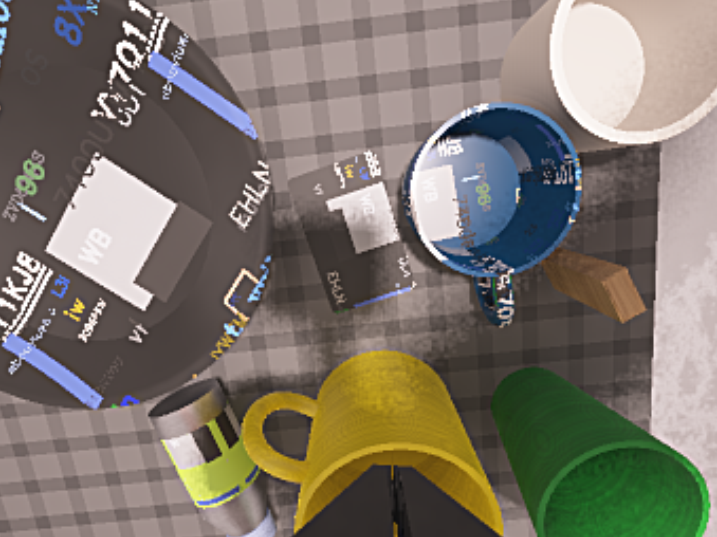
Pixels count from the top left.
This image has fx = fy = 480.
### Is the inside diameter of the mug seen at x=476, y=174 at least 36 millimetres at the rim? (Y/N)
Y

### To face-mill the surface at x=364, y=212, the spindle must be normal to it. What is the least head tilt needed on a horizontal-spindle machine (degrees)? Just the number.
90

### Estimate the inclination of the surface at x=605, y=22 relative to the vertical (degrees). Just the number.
89

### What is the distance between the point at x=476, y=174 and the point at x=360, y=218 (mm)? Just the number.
71

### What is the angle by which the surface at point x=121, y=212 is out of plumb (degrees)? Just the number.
90

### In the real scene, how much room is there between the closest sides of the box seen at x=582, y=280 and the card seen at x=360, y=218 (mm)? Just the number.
75

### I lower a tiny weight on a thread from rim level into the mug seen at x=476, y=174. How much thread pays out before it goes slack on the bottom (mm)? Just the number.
67

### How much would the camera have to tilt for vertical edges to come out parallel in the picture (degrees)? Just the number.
80

